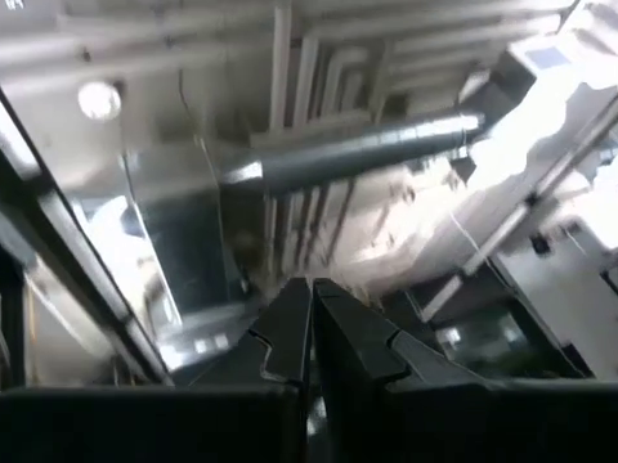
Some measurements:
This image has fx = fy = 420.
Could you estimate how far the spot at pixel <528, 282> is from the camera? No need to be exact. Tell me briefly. It's 14 ft away.
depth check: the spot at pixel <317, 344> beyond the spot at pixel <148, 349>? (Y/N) N
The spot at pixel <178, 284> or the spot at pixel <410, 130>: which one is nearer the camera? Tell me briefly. the spot at pixel <410, 130>
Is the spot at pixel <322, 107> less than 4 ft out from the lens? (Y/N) N
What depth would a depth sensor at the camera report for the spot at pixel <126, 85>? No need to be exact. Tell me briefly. Maybe 6 ft.
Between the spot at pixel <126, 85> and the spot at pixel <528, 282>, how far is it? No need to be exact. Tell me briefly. ~14 ft
